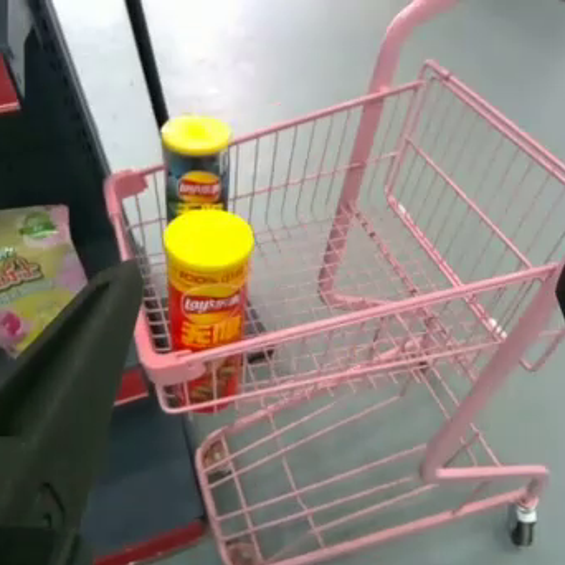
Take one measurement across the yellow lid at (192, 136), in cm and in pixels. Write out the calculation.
True span ~ 6.7 cm
Opposite edges: (162, 136), (230, 136)
Span in the image = 230 - 162 = 68 px
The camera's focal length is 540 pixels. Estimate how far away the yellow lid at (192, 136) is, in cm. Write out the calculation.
Depth = focal length * true span / span in the image = 540 * 6.7 / 68 = 53.2 cm
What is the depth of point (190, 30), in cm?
269.2
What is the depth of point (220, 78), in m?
2.430
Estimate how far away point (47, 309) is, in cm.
68.7
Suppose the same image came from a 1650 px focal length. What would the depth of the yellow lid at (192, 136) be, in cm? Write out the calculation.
Depth = focal length * true span / span in the image = 1650 * 6.7 / 68 = 162.6 cm
